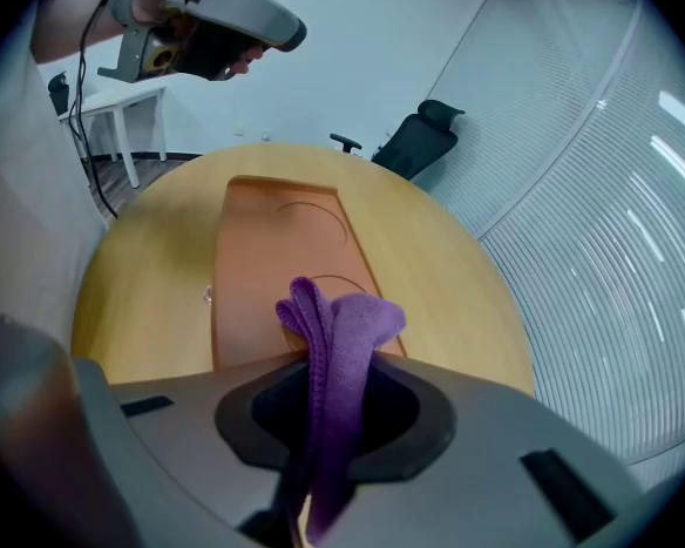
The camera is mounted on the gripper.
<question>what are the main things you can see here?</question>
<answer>a cloth, a tray, tables, an office chair, gripper devices</answer>
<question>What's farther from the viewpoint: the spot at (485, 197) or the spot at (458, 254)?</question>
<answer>The spot at (485, 197)</answer>
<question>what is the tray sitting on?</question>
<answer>the round wooden table</answer>
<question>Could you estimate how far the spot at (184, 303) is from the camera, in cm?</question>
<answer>15 cm</answer>
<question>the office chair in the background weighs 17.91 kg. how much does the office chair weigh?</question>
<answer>the office chair weighs 17.91 kg.</answer>
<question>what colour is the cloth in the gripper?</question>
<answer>the cloth is purple.</answer>
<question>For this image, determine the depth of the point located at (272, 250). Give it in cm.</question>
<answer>16 cm</answer>
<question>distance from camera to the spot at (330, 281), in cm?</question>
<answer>16 cm</answer>
